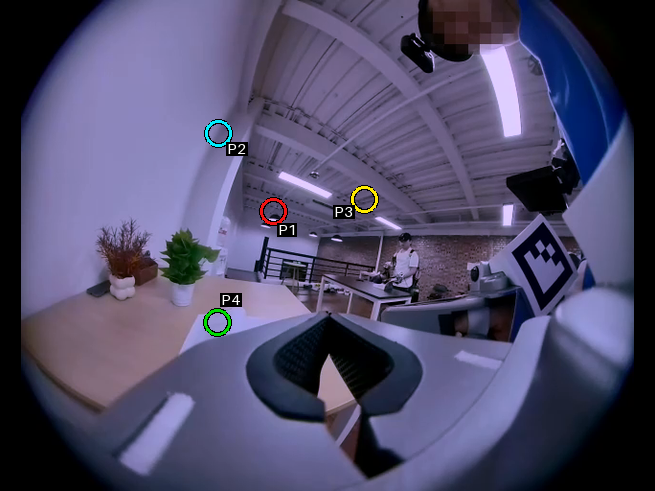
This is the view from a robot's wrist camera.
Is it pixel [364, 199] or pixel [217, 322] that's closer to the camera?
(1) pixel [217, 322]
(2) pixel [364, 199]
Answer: 1
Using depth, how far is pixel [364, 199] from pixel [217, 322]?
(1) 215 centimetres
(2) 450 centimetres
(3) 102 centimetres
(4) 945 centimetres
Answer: 2
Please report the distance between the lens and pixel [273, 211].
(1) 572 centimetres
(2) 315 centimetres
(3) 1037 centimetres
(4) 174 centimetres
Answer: 1
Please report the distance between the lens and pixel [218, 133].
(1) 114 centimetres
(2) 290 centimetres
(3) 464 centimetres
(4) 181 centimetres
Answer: 1
